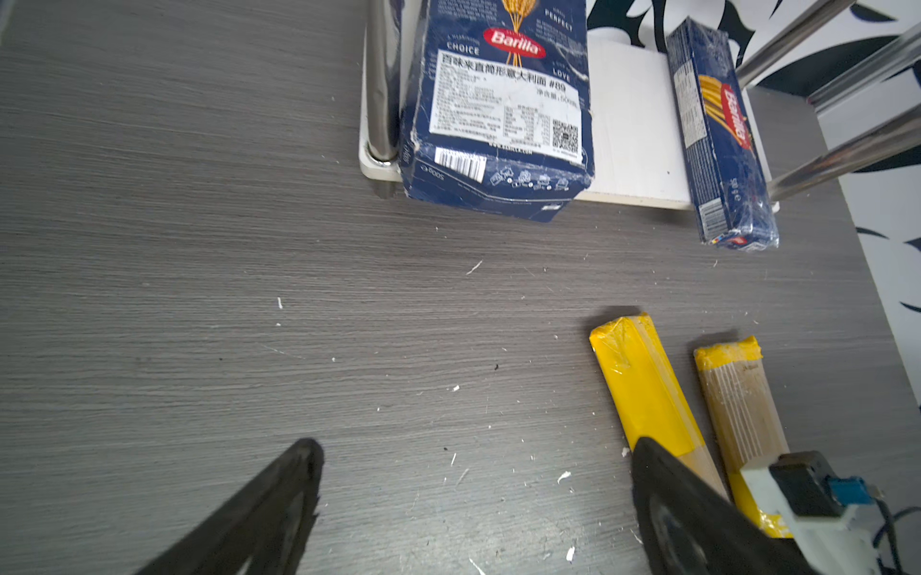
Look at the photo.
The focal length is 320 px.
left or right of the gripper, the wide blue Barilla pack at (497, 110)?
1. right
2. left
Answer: 1
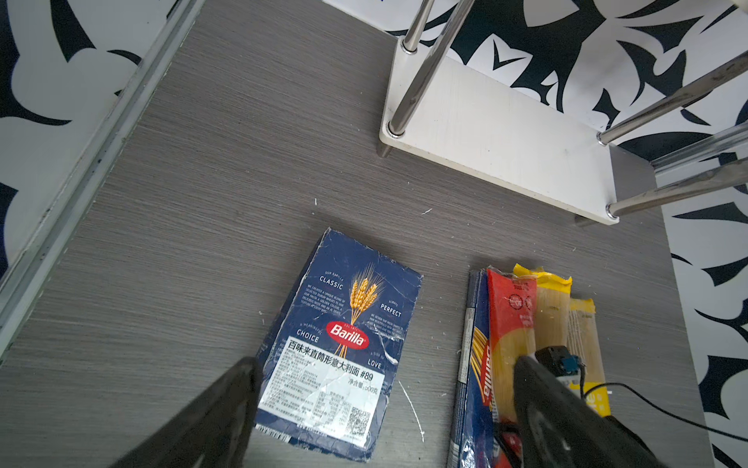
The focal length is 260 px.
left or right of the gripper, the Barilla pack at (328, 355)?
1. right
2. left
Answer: 2
